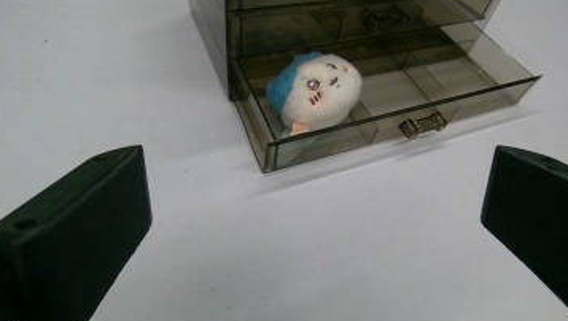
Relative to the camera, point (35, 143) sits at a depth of 0.217 meters.
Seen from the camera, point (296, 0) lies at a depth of 0.209 meters.
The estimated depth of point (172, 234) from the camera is 0.189 meters.
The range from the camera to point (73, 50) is 0.274 meters.
